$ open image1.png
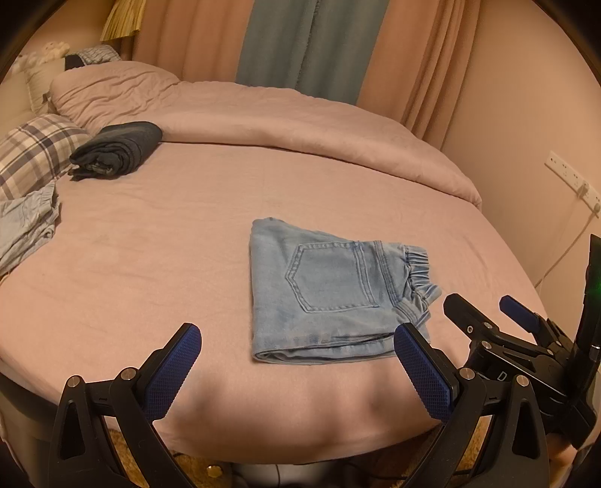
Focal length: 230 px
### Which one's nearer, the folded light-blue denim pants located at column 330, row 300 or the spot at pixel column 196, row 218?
the folded light-blue denim pants located at column 330, row 300

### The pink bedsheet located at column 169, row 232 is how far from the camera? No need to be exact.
roughly 318 mm

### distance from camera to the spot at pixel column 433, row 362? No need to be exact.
roughly 70 mm

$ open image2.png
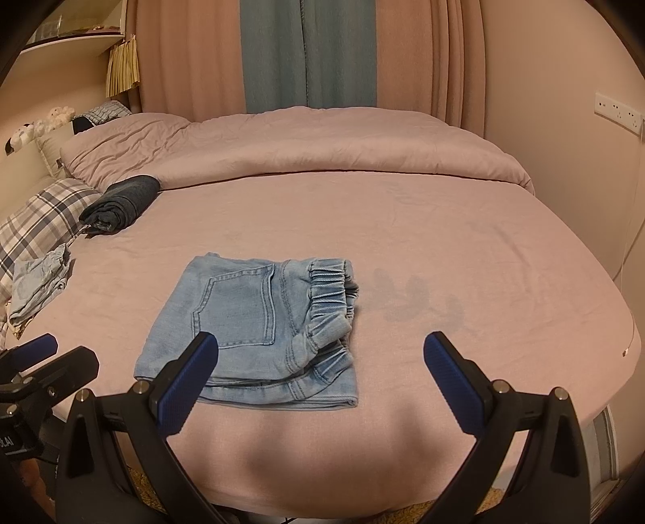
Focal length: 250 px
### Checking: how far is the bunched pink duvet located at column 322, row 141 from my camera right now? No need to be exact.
roughly 636 mm

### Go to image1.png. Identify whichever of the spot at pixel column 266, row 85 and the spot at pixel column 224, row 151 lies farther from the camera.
the spot at pixel column 266, row 85

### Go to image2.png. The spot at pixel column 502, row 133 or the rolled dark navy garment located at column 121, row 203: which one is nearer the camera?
the rolled dark navy garment located at column 121, row 203

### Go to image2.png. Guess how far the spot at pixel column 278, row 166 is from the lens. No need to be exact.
roughly 640 mm

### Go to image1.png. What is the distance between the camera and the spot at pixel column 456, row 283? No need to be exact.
roughly 378 mm

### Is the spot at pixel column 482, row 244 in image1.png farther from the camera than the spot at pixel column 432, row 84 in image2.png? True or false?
false

